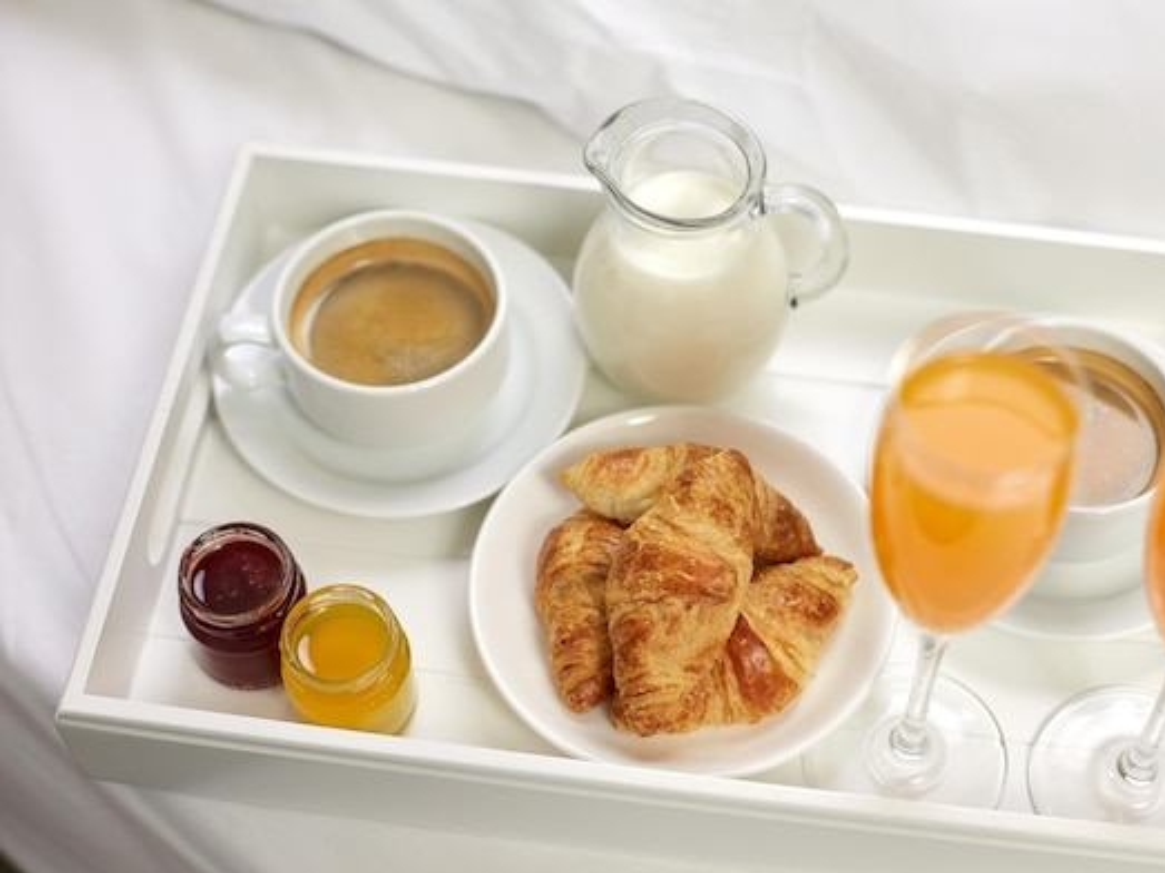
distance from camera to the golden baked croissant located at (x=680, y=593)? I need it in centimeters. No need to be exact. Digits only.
98

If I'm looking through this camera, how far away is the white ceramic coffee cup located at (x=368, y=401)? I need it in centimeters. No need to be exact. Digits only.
105

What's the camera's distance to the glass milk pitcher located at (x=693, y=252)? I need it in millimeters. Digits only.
1052

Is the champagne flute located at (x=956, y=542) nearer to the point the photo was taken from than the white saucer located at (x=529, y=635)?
Yes

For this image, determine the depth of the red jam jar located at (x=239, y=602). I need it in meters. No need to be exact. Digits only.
1.01

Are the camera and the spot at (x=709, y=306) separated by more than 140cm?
No

